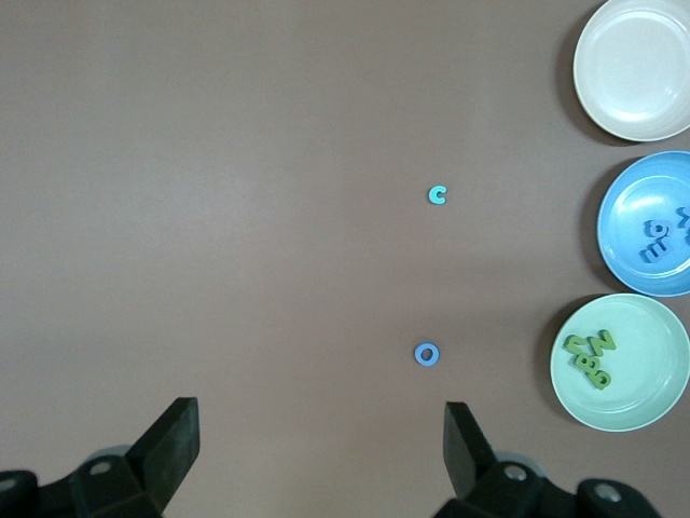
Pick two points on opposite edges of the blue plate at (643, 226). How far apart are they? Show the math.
Physical span ≈ 18.2 cm
Edge pixels: (643, 159), (643, 292)
Span in pixels = 292 - 159 = 133 px
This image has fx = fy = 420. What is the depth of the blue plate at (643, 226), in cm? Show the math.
Depth = focal length · physical span / span in pixels = 420 · 18.2 / 133 = 57.5 cm
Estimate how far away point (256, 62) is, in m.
0.562
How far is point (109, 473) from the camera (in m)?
0.102
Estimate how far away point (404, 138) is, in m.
0.573
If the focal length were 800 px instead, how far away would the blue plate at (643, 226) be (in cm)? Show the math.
Depth = focal length · physical span / span in pixels = 800 · 18.2 / 133 = 109.5 cm
